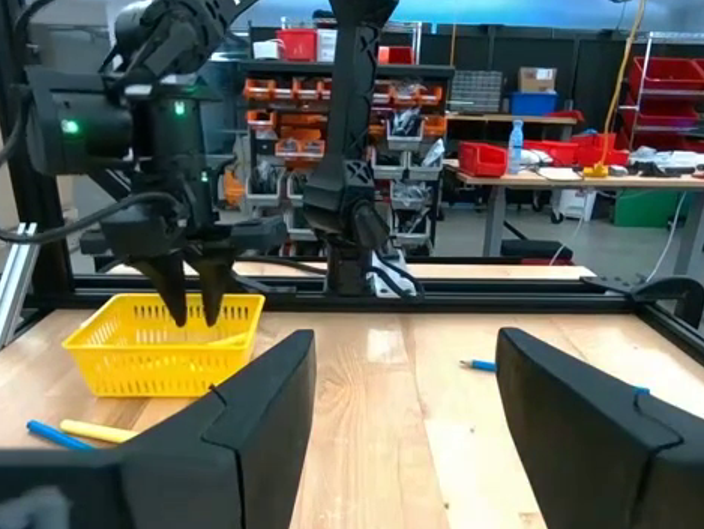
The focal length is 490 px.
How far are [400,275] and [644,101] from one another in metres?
4.254

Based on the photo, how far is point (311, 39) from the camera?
223.0 centimetres

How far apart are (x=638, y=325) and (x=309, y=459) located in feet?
1.456

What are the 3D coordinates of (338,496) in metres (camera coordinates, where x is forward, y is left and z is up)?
(0.322, 0.009, -0.155)

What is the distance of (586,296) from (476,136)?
133.63 inches

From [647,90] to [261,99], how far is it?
325.1cm

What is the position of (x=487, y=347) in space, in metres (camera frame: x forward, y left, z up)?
(0.519, -0.146, -0.090)

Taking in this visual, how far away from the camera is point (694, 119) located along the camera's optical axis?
3735 mm

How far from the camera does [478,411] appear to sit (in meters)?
0.413

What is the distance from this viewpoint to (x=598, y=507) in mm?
67

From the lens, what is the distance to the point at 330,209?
0.554 metres

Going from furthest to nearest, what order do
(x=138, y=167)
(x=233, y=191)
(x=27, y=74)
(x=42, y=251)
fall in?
(x=233, y=191)
(x=42, y=251)
(x=138, y=167)
(x=27, y=74)

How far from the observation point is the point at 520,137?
2.261 meters

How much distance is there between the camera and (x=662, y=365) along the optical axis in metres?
0.486

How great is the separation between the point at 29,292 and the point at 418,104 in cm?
188.4

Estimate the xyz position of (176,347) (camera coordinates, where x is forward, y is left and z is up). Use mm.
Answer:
(394, 143, -68)

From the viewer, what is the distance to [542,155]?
2394 mm

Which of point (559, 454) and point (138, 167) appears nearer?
point (559, 454)

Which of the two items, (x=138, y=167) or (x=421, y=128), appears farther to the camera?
(x=421, y=128)

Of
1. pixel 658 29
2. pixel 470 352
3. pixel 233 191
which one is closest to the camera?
pixel 470 352

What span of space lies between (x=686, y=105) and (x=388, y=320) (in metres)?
4.341

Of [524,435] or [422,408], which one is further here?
[422,408]

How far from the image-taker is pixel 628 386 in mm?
74
